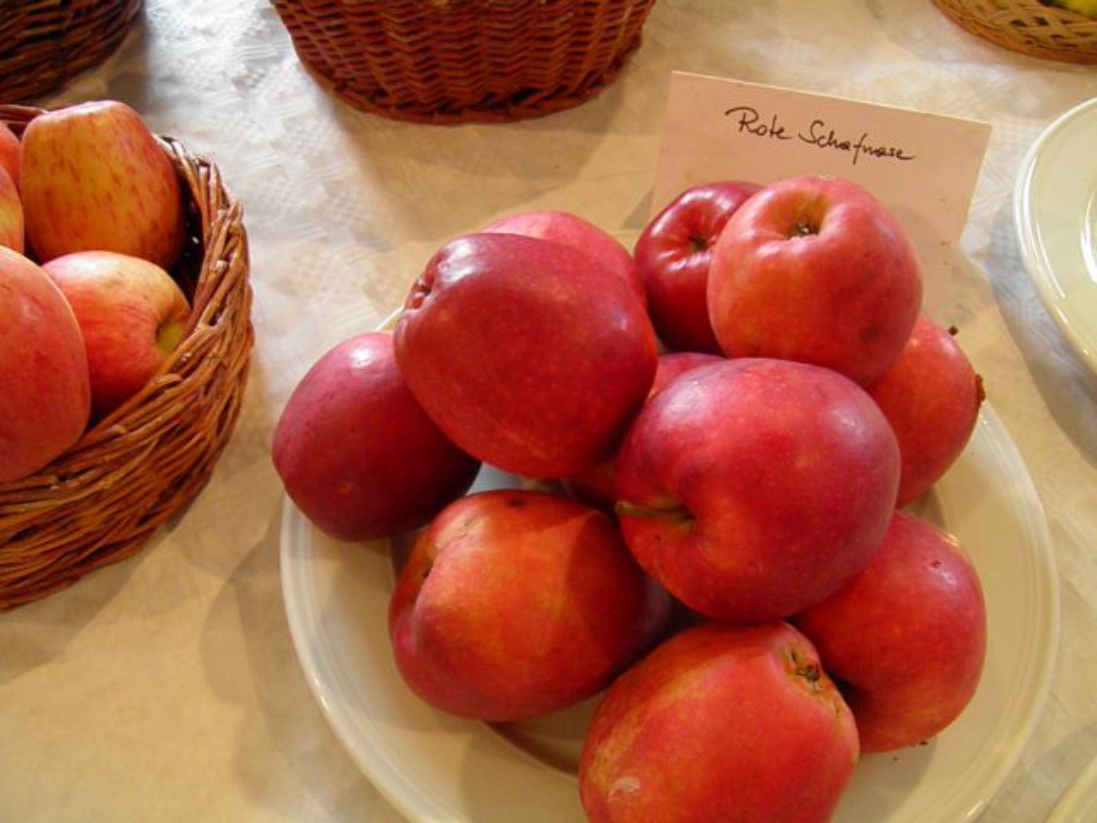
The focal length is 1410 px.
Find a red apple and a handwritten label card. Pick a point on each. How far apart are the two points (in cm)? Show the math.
Red apple: pixel (520, 607), depth ≈ 36.2 cm
Handwritten label card: pixel (827, 148), depth ≈ 48.4 cm
Offset in the image plane ≈ 17.5 cm
Depth offset = 48.4 - 36.2 = 12.2 cm
Distance = sqrt(offset in the image plane^2 + depth offset^2) = sqrt(17.5^2 + 12.2^2) = 21.3 cm
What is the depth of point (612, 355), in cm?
37.1
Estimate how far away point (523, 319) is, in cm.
36.6
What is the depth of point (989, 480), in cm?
44.0
